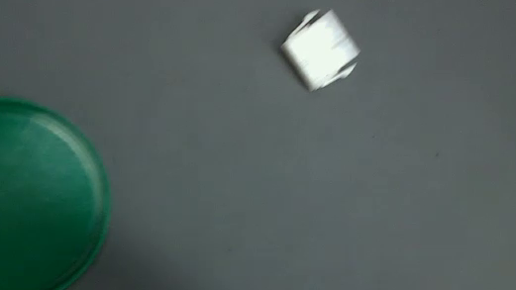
How far away does the white terminal sit from the point where this was shot? [inches]
about 10.3 inches

width check, the white terminal vs 0.7 inches: is it wider
True or false?
true

